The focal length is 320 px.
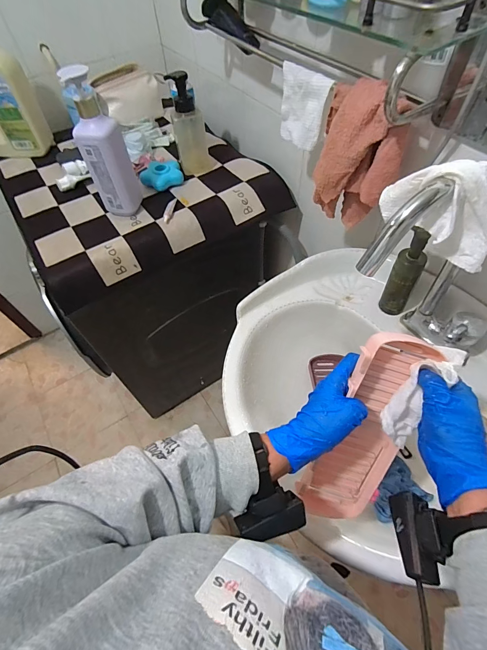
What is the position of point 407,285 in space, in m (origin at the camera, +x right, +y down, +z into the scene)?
(0.282, -0.068, 0.551)

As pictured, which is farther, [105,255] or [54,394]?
[54,394]

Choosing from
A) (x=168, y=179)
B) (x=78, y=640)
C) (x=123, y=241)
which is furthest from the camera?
(x=168, y=179)

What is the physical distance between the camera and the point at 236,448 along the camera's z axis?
325 mm

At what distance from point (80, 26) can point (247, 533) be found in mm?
1247

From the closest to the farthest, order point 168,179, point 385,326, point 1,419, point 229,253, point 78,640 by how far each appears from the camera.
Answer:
point 78,640, point 385,326, point 168,179, point 229,253, point 1,419

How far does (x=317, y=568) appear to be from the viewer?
0.38 m

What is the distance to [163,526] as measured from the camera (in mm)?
279

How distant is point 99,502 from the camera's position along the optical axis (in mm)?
246

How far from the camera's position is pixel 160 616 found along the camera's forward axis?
174 millimetres

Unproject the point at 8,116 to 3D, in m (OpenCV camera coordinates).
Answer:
(-0.572, -0.507, 0.779)

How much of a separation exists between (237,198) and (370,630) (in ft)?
2.42

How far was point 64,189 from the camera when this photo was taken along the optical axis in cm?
76.1

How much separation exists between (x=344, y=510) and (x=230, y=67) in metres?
0.97

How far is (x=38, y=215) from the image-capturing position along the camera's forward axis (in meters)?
0.73

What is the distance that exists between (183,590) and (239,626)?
0.04m

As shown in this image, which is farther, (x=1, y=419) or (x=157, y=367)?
(x=1, y=419)

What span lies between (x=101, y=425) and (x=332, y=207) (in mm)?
1199

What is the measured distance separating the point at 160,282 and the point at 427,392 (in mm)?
637

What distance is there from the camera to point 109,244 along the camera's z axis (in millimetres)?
668

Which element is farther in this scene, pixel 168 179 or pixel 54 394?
pixel 54 394

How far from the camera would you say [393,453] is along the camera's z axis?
15.63 inches

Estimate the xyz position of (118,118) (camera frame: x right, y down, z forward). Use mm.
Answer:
(-347, -572, 889)
